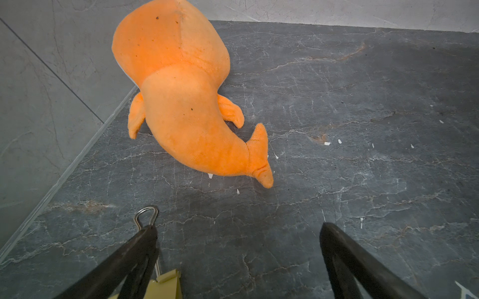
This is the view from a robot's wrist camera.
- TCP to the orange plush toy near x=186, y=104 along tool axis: 8.3cm.
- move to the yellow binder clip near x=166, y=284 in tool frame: Left: 5.1cm / down: 4.8cm / forward: 0.0cm.
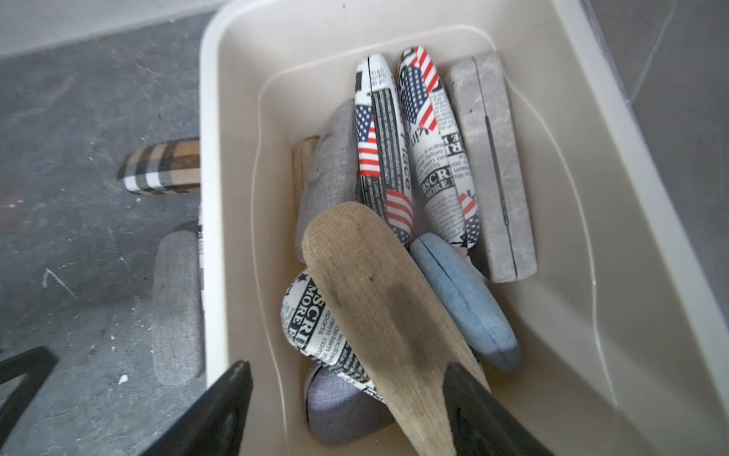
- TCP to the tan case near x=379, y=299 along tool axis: 4.5cm.
